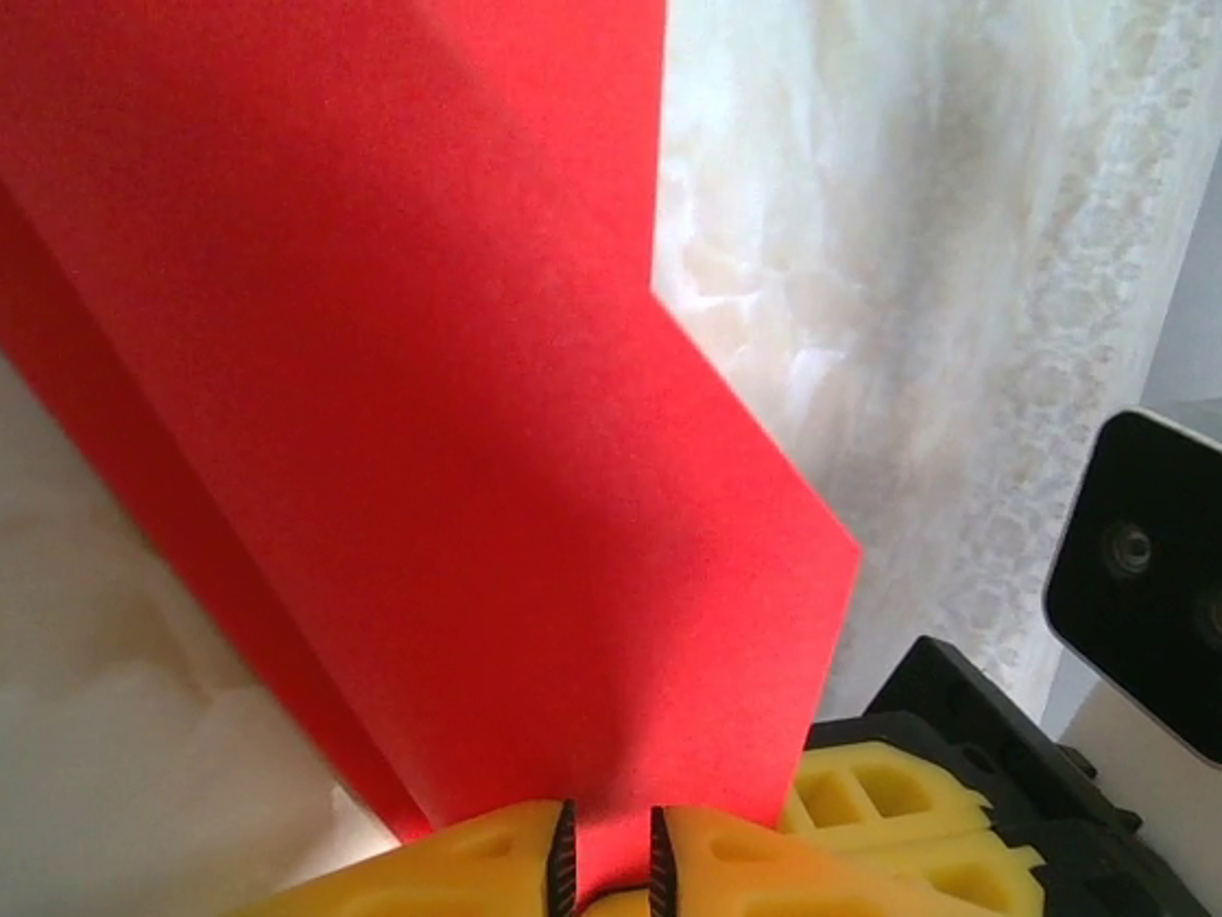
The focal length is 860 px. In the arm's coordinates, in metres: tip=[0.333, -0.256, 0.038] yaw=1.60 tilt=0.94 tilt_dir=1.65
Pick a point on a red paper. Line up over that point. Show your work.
Red paper: at (542, 551)
Where the gripper would land: (579, 825)
Error right in the image ≈ -0.003 m
Error up in the image ≈ 0.034 m
Image right, in the arm's axes = (cos(yaw), sin(yaw)) = (cos(1.60), sin(1.60)) = (-0.029, 1.000)
Image up, in the arm's axes = (-sin(yaw), cos(yaw)) = (-1.000, -0.029)
Move = error right × image right + error up × image up = -0.003 × (-0.029, 1.000) + 0.034 × (-1.000, -0.029) = (-0.034, -0.004) m
New position = tip + move = (0.333, -0.256) + (-0.034, -0.004) = (0.299, -0.260) m
Distance to move = √((-0.034)² + (-0.004)²) = 0.034 m
Already lined up (within 0.02 m)? 0.034 ≥ 0.02, so no
